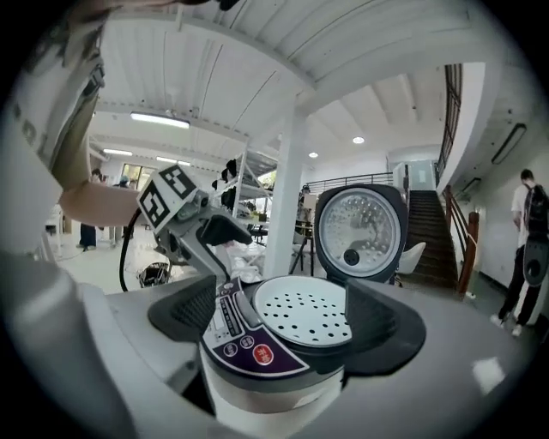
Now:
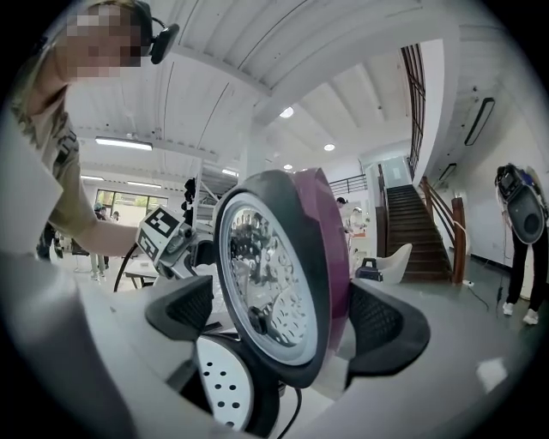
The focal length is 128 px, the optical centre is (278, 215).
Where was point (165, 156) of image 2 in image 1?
[197, 135]
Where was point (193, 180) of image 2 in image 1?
[234, 161]
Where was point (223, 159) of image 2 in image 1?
[257, 143]
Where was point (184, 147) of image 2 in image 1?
[219, 128]
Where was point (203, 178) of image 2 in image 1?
[247, 161]
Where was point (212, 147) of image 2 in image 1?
[247, 130]
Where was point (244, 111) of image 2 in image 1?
[285, 99]
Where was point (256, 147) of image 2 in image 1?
[297, 136]
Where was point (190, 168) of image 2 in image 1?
[220, 148]
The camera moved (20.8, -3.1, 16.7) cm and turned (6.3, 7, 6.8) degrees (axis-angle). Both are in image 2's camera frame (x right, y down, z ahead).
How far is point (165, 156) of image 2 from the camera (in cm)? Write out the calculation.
Match in image 1: (197, 135)
Lens distortion: too large to triangulate
Estimated depth: about 238.4 cm
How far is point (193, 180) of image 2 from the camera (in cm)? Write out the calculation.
Match in image 1: (234, 161)
Lens distortion: too large to triangulate
Estimated depth: about 140.4 cm
